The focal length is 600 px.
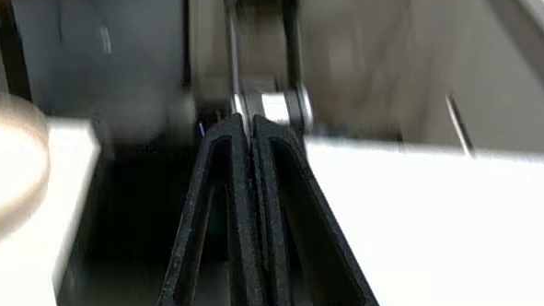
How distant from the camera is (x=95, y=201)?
0.32 metres

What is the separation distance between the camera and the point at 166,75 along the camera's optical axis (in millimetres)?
1938

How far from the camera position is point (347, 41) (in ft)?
6.22

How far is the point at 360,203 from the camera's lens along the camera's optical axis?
569mm

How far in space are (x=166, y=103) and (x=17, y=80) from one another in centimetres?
66.0

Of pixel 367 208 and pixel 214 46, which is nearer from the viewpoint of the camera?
pixel 367 208

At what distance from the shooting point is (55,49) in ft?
5.94

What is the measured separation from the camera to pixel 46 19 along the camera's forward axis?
1.74 meters

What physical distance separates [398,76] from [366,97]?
4.69 inches

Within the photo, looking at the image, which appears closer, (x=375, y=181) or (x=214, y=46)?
(x=375, y=181)

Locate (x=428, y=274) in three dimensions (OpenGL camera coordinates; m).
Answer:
(0.125, -0.099, -0.505)

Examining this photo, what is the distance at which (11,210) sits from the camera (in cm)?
49.1

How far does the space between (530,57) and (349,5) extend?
32.32 inches

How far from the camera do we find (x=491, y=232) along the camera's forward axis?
1.803 feet

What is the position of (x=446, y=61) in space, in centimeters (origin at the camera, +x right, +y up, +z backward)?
(42.7, 22.6, -156.0)

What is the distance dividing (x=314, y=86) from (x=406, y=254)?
4.944ft

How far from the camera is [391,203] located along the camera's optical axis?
0.57 metres

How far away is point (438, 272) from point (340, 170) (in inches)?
5.81

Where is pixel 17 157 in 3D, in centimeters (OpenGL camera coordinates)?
(-24.6, -0.4, -55.6)

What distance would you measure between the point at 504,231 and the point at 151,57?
1.51 meters
